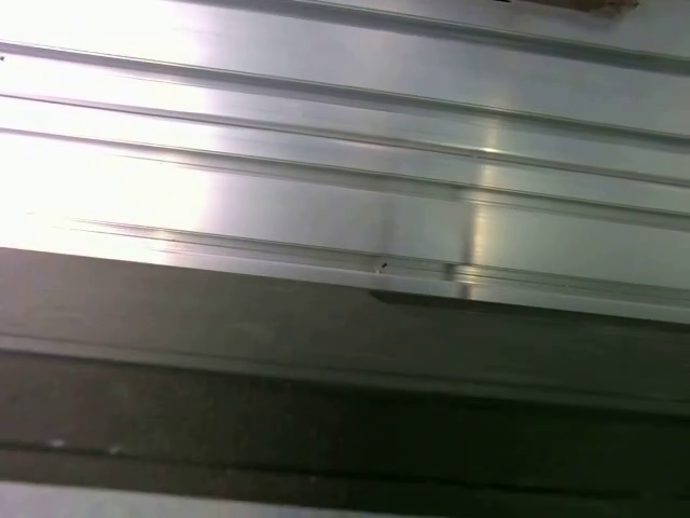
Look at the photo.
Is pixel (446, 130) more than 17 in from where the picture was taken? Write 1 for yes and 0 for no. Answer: 0
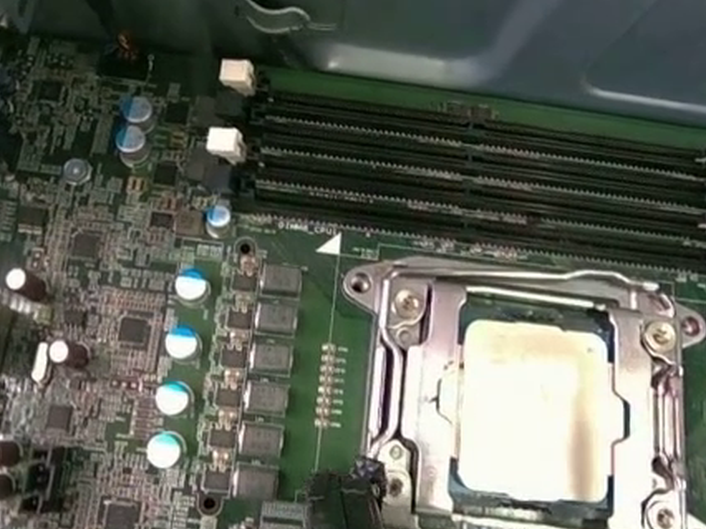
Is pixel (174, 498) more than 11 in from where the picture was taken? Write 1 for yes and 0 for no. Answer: 0
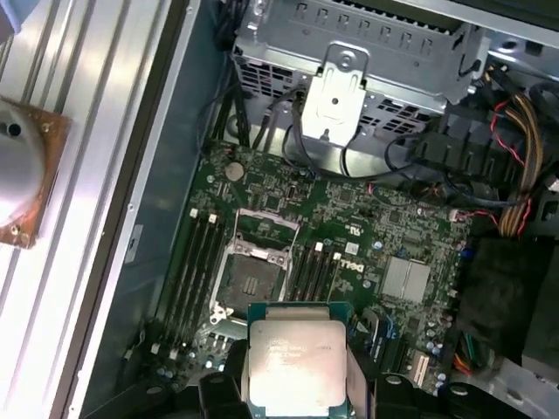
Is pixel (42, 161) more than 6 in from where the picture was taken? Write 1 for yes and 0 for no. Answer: 1
